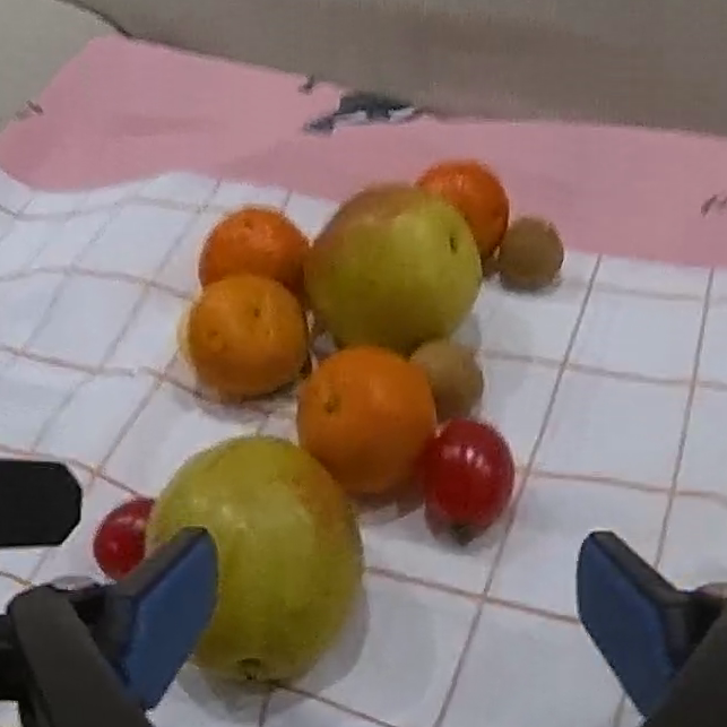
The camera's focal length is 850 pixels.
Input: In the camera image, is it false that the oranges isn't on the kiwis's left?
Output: Yes
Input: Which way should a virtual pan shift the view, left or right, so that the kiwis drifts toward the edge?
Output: Left
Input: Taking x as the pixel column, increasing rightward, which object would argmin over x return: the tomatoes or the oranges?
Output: The oranges
